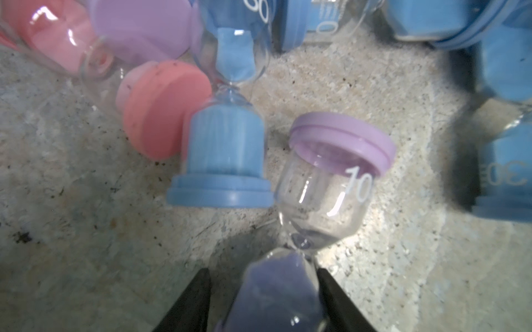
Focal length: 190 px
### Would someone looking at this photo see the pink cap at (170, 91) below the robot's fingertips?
Nope.

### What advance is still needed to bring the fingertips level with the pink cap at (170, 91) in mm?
14 millimeters ahead.

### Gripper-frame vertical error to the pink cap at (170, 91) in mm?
Target offset 81 millimeters up.

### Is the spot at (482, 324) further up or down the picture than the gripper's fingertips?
In the picture, the spot at (482, 324) appears further down.

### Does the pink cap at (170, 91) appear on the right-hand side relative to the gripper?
nope

